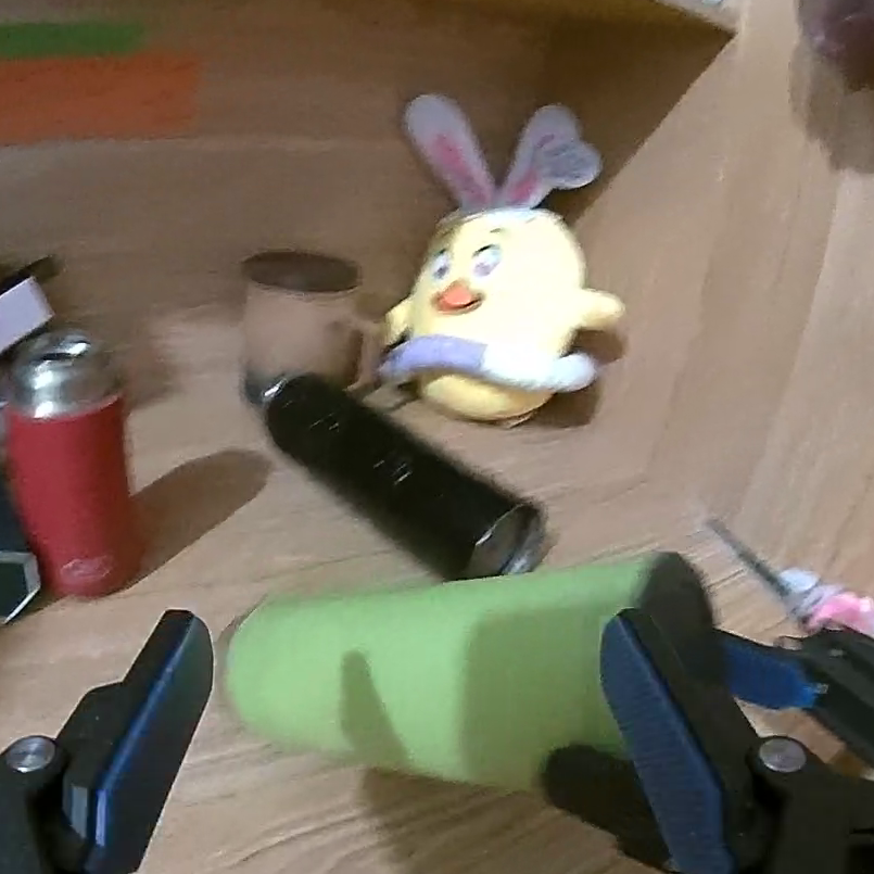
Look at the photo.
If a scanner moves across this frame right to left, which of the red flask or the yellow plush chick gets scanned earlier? the yellow plush chick
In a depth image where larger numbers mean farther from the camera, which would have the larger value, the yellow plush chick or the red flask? the yellow plush chick
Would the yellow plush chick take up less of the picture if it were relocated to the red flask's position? no
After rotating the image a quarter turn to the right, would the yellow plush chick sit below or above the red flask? below
